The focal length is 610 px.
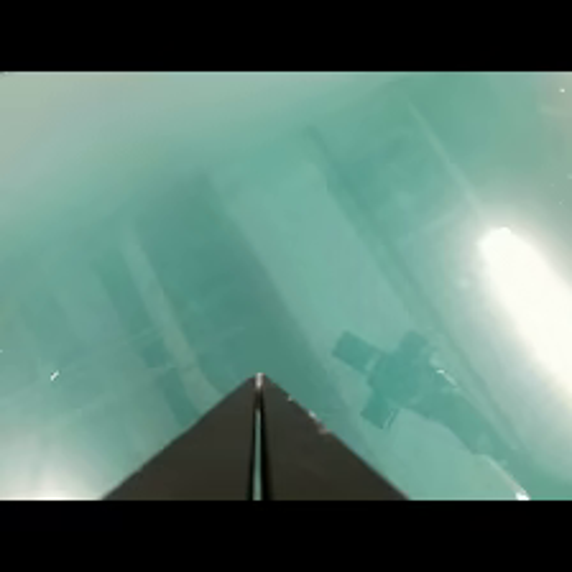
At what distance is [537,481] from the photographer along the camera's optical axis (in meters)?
0.476

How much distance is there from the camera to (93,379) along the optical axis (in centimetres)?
45.9

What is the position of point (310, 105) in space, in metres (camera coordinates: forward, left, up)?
(0.573, -0.041, 0.178)

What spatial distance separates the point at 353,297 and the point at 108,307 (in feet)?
0.655

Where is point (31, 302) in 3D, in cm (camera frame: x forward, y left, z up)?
(47.1, 18.0, -0.5)

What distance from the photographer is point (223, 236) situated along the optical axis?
517 millimetres

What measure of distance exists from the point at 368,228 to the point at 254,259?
106 mm

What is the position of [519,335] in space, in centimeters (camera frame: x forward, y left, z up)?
(51.7, -21.3, -3.4)

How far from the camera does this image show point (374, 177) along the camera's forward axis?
1.811ft

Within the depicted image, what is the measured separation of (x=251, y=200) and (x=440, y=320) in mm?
189

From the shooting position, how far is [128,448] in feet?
1.464

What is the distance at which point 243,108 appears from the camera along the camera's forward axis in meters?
0.562

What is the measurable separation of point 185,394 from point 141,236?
135 mm

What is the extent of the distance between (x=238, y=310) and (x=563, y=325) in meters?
0.279

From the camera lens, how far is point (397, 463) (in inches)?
18.34

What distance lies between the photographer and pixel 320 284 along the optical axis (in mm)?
511

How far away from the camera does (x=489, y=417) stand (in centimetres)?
48.9

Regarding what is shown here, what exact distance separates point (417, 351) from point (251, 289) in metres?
0.144
